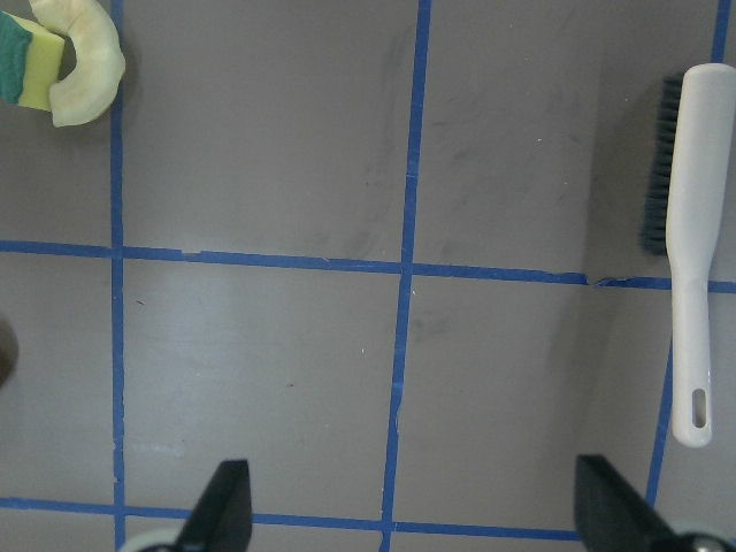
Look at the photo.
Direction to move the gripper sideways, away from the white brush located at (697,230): left.
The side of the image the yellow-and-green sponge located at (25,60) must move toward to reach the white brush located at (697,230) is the right.
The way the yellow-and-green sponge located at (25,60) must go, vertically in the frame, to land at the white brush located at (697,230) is down.
